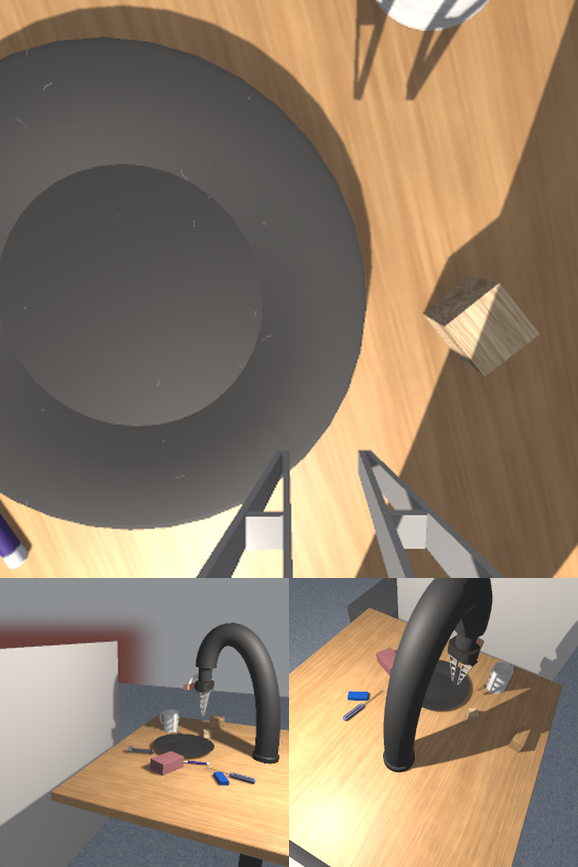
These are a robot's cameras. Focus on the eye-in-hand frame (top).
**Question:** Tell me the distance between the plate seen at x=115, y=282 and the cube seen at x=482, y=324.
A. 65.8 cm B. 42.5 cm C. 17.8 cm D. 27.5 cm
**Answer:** C. 17.8 cm

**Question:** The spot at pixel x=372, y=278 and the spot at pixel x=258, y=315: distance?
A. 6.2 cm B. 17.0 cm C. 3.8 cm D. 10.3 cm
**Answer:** A. 6.2 cm

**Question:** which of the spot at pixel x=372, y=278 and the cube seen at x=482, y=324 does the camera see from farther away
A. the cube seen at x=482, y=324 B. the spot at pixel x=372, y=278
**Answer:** B. the spot at pixel x=372, y=278

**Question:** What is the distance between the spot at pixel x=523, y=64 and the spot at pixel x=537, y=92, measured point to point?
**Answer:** 1.5 cm.

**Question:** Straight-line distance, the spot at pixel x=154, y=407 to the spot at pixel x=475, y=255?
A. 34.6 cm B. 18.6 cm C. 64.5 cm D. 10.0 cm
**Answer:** B. 18.6 cm

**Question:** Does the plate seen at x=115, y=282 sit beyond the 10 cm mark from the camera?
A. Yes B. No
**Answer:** A. Yes

